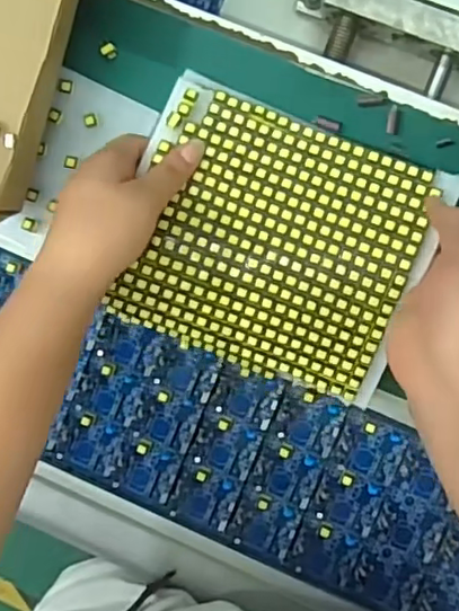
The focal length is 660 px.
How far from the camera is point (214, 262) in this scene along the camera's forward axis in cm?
43.8

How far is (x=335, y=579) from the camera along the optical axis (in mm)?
513

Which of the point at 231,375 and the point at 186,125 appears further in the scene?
the point at 231,375

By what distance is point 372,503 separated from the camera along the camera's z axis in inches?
19.67

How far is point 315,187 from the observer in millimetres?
430

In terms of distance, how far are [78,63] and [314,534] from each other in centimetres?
38.7

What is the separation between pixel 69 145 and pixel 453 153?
10.88 inches

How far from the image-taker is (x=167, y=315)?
45.4 cm

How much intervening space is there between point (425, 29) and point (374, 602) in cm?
43.6

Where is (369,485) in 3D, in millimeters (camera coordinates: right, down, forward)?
(104, 131, 499)

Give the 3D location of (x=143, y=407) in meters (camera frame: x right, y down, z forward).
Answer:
(-0.065, 0.076, 0.524)

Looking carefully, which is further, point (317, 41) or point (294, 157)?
point (317, 41)

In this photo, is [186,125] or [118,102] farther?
[118,102]

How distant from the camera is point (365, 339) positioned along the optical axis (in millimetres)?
434

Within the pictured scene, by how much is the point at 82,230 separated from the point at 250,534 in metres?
0.276

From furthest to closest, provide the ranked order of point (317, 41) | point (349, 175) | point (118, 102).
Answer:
point (317, 41) → point (118, 102) → point (349, 175)

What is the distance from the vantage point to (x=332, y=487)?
1.652 feet

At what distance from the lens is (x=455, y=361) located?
0.324 m

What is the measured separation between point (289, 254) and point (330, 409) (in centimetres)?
13.1

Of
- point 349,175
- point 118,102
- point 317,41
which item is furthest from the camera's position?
point 317,41

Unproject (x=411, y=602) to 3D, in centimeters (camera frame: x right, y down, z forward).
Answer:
(13.4, 21.6, 50.4)

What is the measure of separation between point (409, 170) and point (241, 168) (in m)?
0.111

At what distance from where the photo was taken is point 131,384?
0.524m
